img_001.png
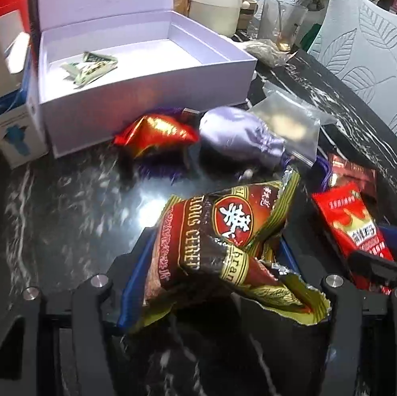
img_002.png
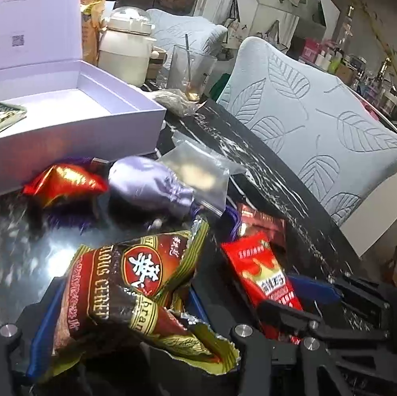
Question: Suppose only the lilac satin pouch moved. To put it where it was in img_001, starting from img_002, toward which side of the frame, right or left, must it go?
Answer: Right

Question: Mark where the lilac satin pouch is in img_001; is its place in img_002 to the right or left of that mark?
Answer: Left

